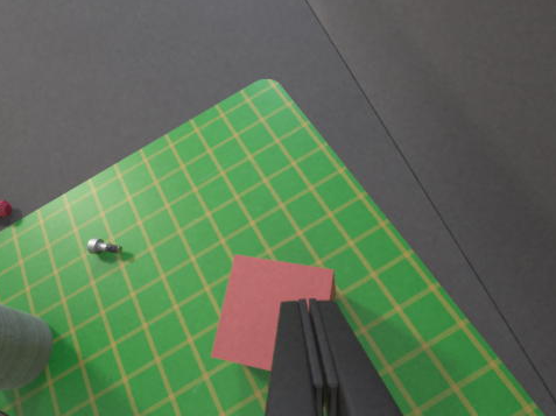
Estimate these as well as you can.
Input: How much reach is still needed along the approach axis to get level with the block near (x=260, y=305)? Answer in centimeters. Return JSON.
Output: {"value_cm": 8.0}
Input: How far in front of the tool tip does the bolt near (x=100, y=247) sit along the gripper's axis, ignoring sideways offset? Answer in centimeters. Return JSON.
Output: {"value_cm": 16.3}
Input: Sideways adjustment for the bolt near (x=100, y=247)? Answer in centimeters. Return JSON. Use signs: + is right.
Output: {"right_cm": -12.5}
Input: Gripper needs to go left or right to reach the block near (x=260, y=305)? Return JSON.
Output: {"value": "left"}
Input: Give the vertical distance between the gripper's pointing direction and pixel (x=287, y=115) in the hand-mounted camera view. Answer in centimeters. Return JSON. Positive means up.
Output: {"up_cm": 3.9}
Input: What is the projected distance from the fingertips to pixel (x=287, y=115) along the approach direction? Answer in centimeters. Return JSON.
Output: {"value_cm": 21.3}
